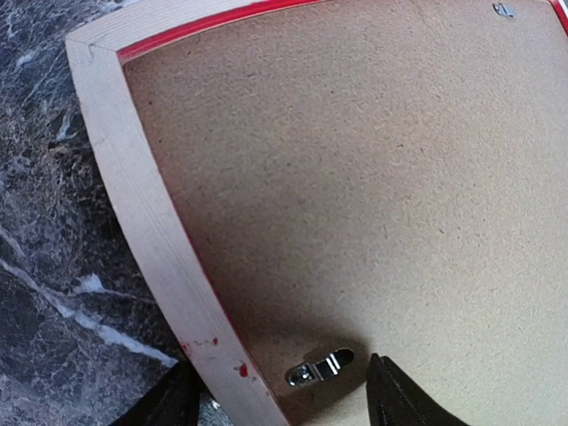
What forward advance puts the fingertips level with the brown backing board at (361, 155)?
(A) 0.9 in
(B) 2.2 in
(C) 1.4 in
C
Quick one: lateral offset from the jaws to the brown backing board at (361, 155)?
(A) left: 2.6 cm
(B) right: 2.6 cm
B
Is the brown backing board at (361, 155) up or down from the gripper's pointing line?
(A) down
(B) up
B
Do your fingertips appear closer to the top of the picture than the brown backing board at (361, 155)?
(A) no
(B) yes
A
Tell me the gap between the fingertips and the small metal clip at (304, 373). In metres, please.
0.008 m.
